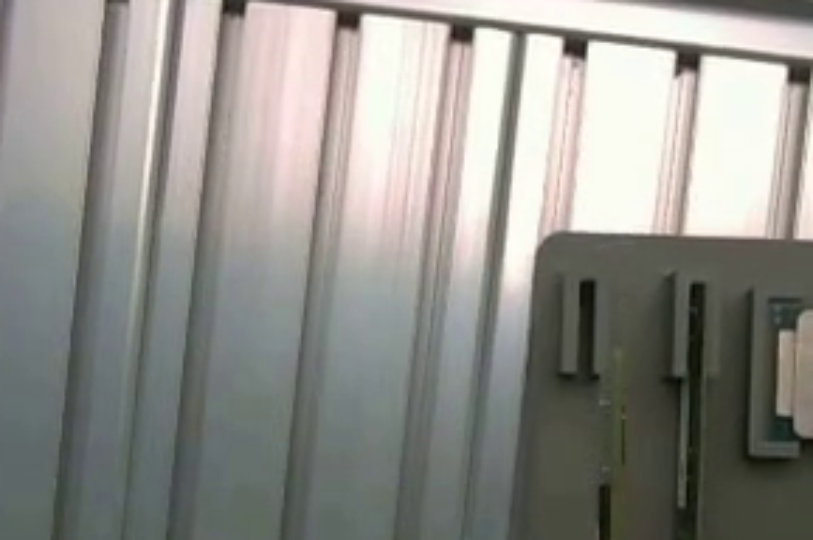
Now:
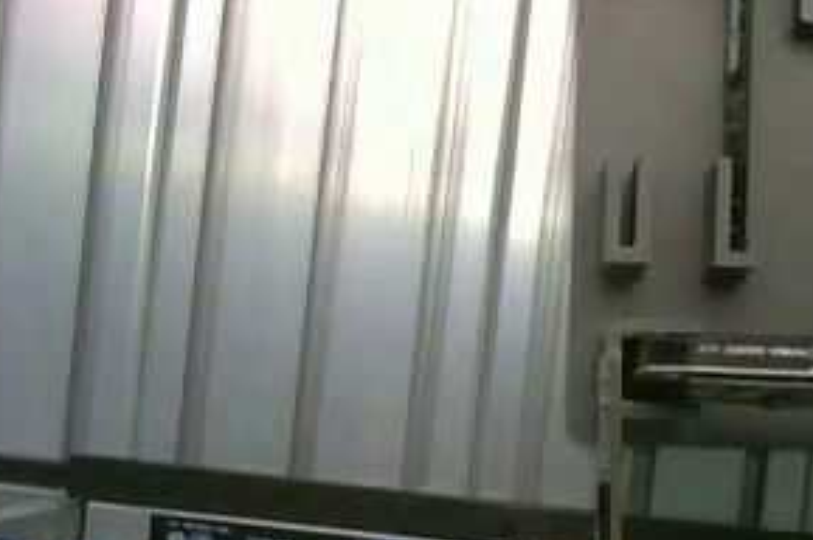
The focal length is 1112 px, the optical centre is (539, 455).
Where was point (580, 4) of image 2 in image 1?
[531, 427]
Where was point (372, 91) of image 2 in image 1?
[325, 507]
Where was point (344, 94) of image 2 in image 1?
[298, 509]
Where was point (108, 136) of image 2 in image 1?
out of view
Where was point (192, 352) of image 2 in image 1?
out of view
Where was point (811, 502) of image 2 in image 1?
out of view
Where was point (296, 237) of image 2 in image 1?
out of view
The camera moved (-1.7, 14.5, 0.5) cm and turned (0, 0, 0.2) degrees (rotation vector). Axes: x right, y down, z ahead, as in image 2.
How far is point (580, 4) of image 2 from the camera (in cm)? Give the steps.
In image 1: (531, 427)
Lens distortion: small
With the camera's turn undone = (531, 427) rotated by (0, 0, -0.2) degrees = (531, 427)
Shift in y = 427 - 4 = 423 px
Pixels from centre = 427 - 455 = -28 px
Depth = (focal length × move down - pixels from centre × move ahead) / shift = (1112 × 14.5 - (-28) × 0.5) / 423 = (16124 - (-14)) / 423 = 16138 / 423 = 38.2 cm
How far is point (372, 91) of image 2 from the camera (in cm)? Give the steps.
In image 1: (325, 507)
Lens distortion: small
With the camera's turn undone = (325, 507) rotated by (0, 0, -0.2) degrees = (325, 508)
Shift in y = 508 - 91 = 417 px
Pixels from centre = 508 - 455 = 53 px
Depth = (focal length × move down - pixels from centre × move ahead) / shift = (1112 × 14.5 - 53 × 0.5) / 417 = (16124 - 26.5) / 417 = 16097.5 / 417 = 38.6 cm
